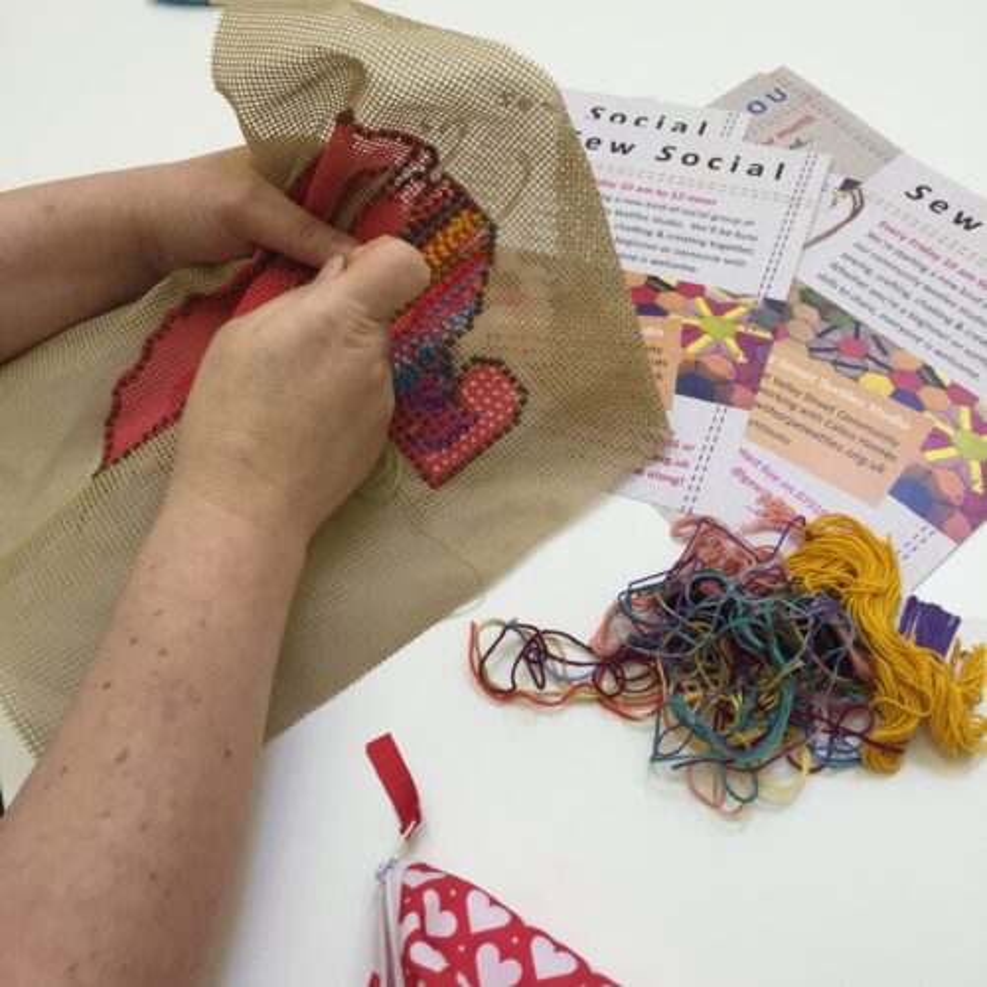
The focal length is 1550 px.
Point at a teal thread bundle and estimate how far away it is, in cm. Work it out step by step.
Pixel: (711, 670)
Edge pixels: (474, 630), (877, 697)
Size in pixels = √((877 - 474)² + (697 - 630)²) = 409 px
True size ≈ 18.7 cm
Distance from the camera = focal length · true size / size in pixels = 1550 · 18.7 / 409 = 70.9 cm
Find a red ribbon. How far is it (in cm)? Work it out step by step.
Pixel: (395, 782)
Edge pixels: (378, 737), (413, 830)
Size in pixels = √((413 - 378)² + (830 - 737)²) = 99 px
True size ≈ 4.4 cm
Distance from the camera = focal length · true size / size in pixels = 1550 · 4.4 / 99 = 68.9 cm
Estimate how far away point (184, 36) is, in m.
0.995
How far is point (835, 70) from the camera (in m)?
0.943
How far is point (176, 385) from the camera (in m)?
0.764
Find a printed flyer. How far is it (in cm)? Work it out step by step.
Pixel: (703, 279)
Edge pixels: (691, 508), (707, 137)
Size in pixels = √((707 - 691)² + (508 - 137)²) = 371 px
True size ≈ 20.1 cm
Distance from the camera = focal length · true size / size in pixels = 1550 · 20.1 / 371 = 84.0 cm
